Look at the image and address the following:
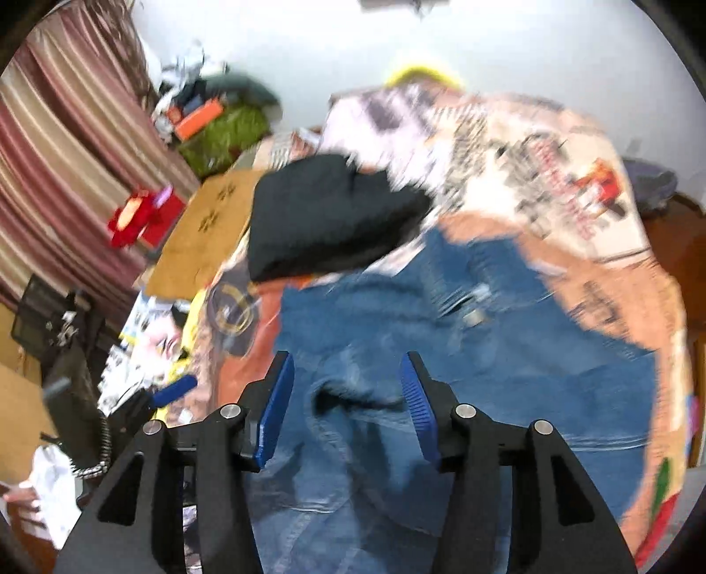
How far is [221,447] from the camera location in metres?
0.060

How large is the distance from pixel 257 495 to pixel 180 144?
5.765 ft

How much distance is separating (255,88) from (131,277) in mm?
1333

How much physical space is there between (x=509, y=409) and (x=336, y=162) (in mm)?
473

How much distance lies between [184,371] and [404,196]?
0.487 m

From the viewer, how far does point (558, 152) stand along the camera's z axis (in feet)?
1.271

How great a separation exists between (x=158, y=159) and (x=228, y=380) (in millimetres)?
1651

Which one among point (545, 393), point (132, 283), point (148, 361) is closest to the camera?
point (545, 393)

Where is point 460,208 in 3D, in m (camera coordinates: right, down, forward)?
(0.170, -0.122, 0.360)

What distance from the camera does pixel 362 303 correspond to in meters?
0.332

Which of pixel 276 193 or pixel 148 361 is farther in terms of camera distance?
pixel 148 361

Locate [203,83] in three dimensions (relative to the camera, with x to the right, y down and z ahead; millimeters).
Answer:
(-762, -1129, 998)

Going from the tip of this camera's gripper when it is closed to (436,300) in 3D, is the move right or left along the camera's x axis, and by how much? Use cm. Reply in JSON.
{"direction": "right", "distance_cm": 10.0}

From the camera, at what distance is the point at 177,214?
100.5 centimetres

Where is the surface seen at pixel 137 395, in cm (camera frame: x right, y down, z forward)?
(-20.5, 10.3, 19.8)

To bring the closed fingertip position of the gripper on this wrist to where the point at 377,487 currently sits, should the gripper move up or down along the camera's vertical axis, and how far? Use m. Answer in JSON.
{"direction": "down", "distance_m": 0.138}

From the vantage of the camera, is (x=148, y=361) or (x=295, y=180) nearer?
(x=295, y=180)

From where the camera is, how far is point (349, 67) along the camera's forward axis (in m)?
1.061

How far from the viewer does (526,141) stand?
1.372 feet

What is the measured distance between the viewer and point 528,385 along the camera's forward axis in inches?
8.40

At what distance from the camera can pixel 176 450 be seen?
0.062 metres

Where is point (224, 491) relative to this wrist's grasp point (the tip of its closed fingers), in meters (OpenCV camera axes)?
(-0.029, 0.011, -0.082)

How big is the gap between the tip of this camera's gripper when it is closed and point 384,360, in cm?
16.6

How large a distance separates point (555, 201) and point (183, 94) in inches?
66.38

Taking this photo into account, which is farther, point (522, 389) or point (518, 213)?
point (518, 213)

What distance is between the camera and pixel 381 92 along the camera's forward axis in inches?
22.17

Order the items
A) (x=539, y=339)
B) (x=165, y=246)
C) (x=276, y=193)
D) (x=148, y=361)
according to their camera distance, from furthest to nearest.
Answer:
(x=165, y=246) → (x=148, y=361) → (x=276, y=193) → (x=539, y=339)
